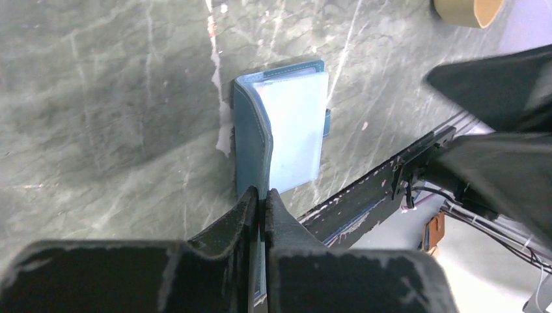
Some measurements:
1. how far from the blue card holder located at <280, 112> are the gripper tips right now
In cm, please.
Distance is 7 cm.
